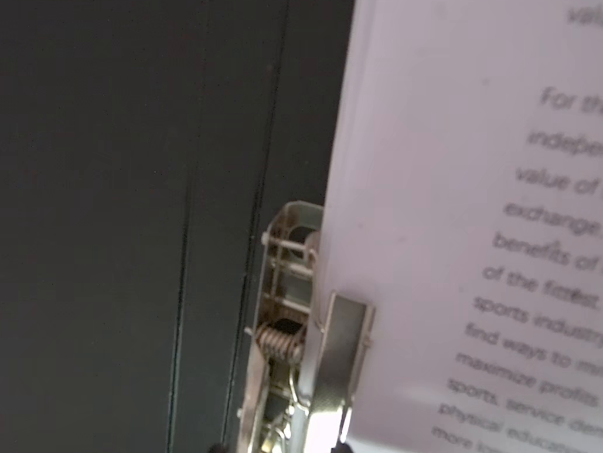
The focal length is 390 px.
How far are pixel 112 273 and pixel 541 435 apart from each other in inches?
4.67

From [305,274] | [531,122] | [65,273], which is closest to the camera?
[531,122]

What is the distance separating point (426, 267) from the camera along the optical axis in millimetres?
90

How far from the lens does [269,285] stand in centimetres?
10.2

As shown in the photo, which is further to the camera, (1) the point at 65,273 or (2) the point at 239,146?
(1) the point at 65,273

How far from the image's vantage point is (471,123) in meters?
0.081

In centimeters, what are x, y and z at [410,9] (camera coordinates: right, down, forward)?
(2.1, -4.0, 8.1)

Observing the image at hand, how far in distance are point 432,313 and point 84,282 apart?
104 millimetres

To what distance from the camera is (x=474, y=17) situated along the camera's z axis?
7.8cm

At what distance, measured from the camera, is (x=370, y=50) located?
84 mm

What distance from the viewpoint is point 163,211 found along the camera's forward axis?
0.353ft

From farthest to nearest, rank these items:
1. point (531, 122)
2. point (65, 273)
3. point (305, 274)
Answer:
point (65, 273) → point (305, 274) → point (531, 122)

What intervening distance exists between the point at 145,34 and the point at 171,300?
0.067 metres

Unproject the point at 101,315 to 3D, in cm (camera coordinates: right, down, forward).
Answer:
(-6.5, 2.7, 12.2)

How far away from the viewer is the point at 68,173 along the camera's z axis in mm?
114

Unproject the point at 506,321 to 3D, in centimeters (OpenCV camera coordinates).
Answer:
(4.3, 1.9, 8.7)

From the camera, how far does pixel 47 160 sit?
116mm

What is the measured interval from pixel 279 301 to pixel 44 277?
84 millimetres

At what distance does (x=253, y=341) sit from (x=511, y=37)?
0.277 feet

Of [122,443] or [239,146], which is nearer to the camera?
[239,146]

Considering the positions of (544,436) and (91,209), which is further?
(91,209)

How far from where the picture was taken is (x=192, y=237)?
0.107m

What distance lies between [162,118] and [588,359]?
0.109 m
